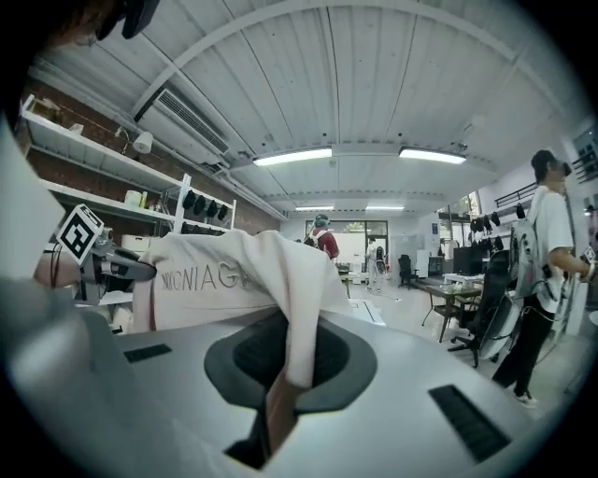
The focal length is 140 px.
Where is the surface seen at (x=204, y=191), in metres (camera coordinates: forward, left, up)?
(2.427, 1.861, 0.898)

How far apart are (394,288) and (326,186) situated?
12.816 feet

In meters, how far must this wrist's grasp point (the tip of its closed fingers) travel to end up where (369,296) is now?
4.162

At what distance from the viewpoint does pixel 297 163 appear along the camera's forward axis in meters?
2.673

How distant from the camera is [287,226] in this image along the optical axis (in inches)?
209.75

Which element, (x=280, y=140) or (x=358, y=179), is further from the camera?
(x=358, y=179)

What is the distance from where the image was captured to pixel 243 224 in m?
3.711

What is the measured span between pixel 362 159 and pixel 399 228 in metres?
3.561

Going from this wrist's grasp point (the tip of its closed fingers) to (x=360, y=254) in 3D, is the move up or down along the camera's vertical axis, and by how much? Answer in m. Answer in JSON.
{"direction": "down", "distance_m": 0.575}

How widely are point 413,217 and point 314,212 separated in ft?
12.527

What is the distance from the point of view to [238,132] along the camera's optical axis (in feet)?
5.850

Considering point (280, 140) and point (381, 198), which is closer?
point (280, 140)

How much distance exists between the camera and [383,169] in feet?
8.375

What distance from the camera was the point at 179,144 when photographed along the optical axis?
57.68 inches

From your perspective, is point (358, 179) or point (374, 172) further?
point (358, 179)

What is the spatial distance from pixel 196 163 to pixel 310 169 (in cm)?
222.6

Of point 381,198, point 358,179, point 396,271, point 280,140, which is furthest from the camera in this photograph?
point 396,271

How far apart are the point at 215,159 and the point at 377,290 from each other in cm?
508.5

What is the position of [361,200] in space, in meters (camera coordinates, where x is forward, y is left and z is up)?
(3.881, -1.854, 1.086)

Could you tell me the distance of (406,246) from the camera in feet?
14.327

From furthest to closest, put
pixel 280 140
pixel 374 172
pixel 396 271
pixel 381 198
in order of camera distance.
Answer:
pixel 396 271, pixel 381 198, pixel 374 172, pixel 280 140

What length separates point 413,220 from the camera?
4.421m

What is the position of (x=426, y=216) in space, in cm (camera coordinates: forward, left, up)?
(417.6, -480.4, 78.5)

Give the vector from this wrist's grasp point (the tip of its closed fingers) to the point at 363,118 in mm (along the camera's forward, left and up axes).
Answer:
(1334, -880, 1634)

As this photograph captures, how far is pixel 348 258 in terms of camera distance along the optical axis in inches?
193.62

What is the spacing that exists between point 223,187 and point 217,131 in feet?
4.699

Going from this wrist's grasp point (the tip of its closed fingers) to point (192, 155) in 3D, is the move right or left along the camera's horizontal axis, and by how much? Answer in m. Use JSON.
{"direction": "left", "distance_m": 1.677}
